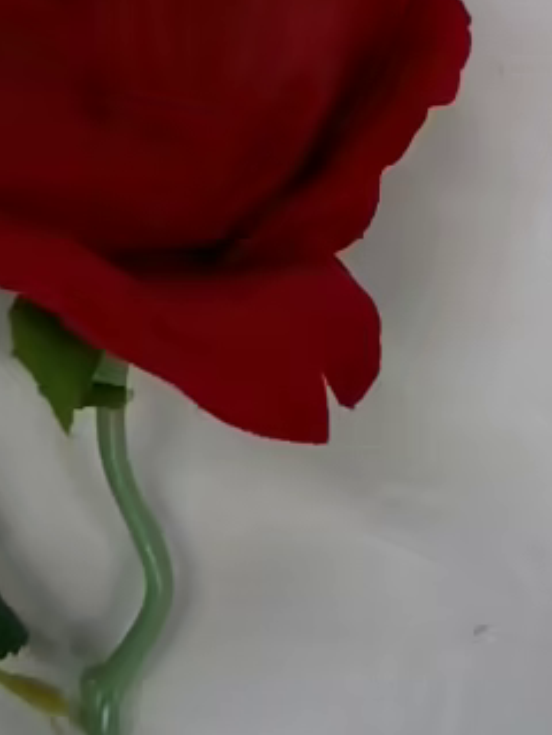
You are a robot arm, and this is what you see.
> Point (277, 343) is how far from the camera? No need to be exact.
4 inches.
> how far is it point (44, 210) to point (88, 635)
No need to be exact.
4 inches.
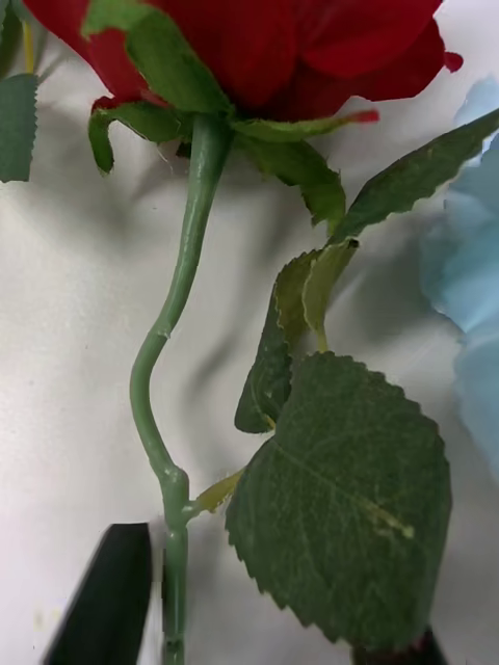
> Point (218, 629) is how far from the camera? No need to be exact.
4 inches.
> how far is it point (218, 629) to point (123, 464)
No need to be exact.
2 inches.
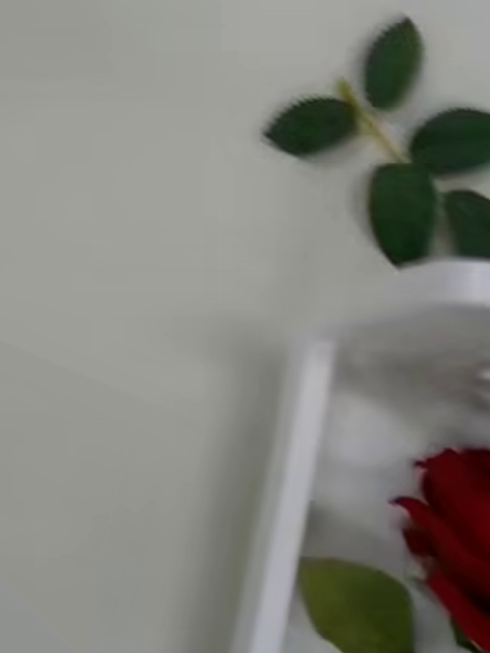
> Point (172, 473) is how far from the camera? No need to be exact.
13 inches.
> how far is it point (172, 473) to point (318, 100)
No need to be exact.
8 inches.
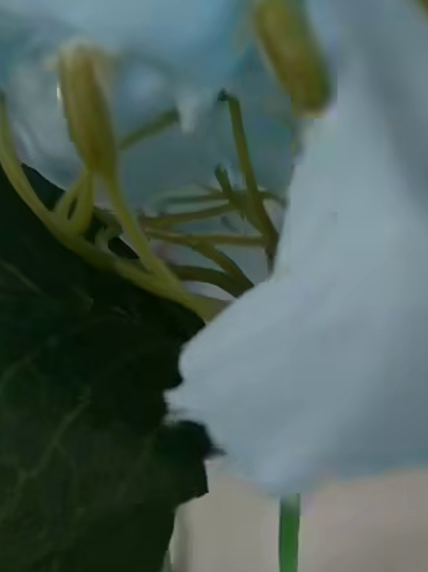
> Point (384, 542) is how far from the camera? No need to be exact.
6 inches.
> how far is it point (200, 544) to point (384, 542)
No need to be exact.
2 inches.
